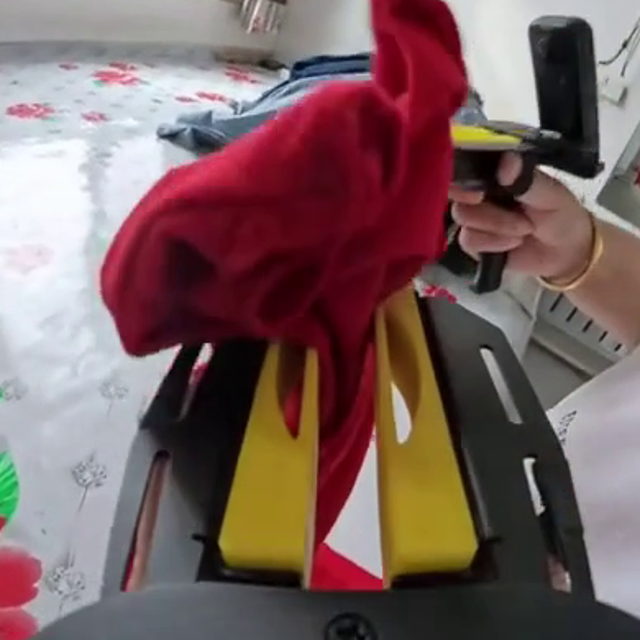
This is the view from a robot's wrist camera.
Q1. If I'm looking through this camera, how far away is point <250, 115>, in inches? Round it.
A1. 41 in.

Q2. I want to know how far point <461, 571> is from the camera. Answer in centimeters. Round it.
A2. 6 cm.

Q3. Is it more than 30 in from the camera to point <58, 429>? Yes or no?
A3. No.

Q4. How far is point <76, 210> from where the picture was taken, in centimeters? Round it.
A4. 77 cm.

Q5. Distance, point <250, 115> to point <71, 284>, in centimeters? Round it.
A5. 64 cm.

